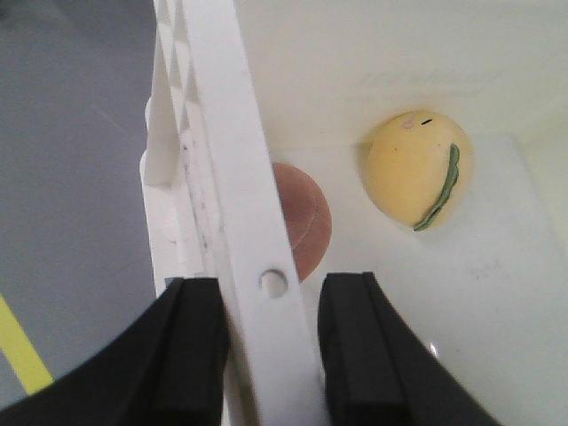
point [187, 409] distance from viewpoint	6.9 cm
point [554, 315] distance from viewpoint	37.7 cm
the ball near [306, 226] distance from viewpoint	28.1 cm
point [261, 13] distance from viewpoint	20.3 cm
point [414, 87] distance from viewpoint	31.3 cm
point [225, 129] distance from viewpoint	10.3 cm
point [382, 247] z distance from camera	35.8 cm
